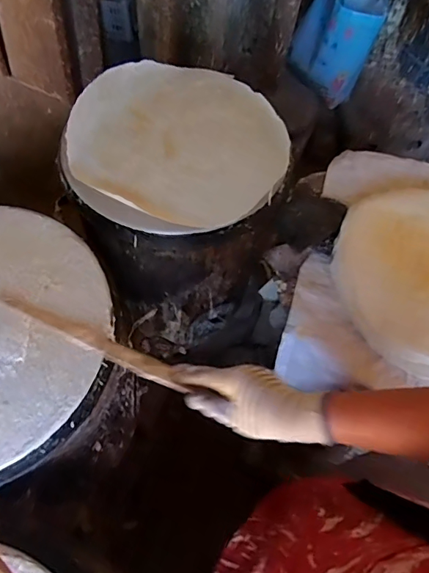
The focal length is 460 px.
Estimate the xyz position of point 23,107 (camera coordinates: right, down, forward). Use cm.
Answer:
(-84.4, -79.1, 191.9)

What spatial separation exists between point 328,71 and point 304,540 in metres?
1.518

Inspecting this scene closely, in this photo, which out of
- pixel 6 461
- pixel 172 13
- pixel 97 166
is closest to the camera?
pixel 6 461

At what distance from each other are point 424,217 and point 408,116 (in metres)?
1.008

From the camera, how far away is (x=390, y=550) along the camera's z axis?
0.448 meters

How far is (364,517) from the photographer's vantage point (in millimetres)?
556

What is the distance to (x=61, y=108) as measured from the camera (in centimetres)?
197.9

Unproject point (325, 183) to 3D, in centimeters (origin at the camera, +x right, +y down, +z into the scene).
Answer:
(24.1, -23.5, 104.7)

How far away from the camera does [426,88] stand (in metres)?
1.670

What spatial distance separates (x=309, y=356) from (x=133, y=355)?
1.290 feet

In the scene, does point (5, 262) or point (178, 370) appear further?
point (5, 262)

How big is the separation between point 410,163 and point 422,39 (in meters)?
0.690

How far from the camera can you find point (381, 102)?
171.2 cm

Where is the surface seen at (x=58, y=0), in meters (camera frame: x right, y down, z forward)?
(-0.553, -1.010, 1.520)

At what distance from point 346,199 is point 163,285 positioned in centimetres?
46.5

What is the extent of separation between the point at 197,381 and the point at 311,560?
22.1 cm

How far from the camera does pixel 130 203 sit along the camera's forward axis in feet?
2.227

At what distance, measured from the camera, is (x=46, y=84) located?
1.941 meters

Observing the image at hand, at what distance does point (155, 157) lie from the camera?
2.440ft

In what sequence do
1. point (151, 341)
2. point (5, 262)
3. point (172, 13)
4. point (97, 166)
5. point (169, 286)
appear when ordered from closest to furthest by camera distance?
point (5, 262), point (97, 166), point (169, 286), point (151, 341), point (172, 13)

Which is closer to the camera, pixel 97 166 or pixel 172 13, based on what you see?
pixel 97 166

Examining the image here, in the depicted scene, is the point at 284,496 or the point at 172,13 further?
the point at 172,13

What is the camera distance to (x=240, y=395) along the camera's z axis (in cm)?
52.1
